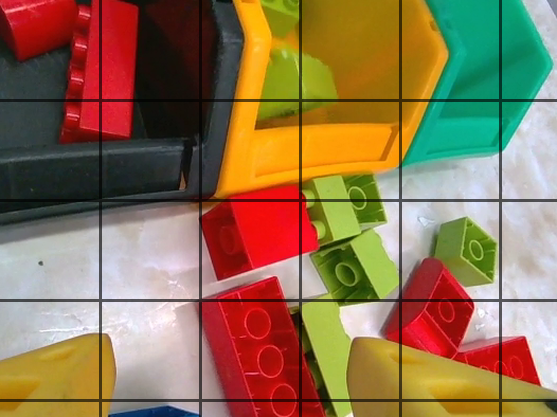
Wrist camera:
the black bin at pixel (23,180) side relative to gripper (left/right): Left.
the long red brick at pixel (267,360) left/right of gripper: Right.
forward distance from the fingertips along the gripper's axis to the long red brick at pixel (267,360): 2.3 inches.
